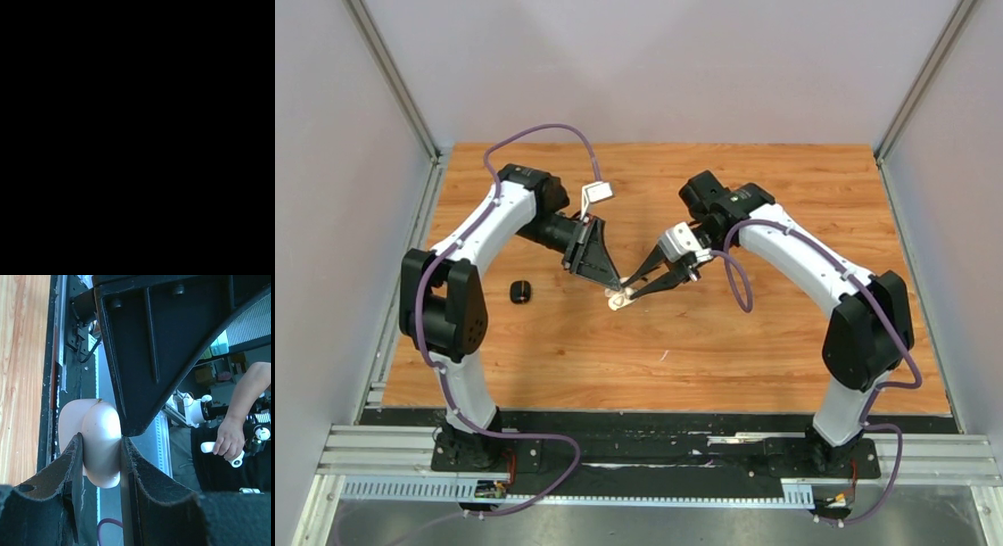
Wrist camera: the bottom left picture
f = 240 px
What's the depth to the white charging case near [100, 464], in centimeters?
Roughly 13.3 cm
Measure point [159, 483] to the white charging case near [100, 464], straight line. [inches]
Roughly 2.2 in
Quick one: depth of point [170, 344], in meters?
Roughly 0.130 m
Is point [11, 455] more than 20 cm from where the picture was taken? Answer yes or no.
Yes
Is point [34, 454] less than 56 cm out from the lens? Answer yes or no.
Yes
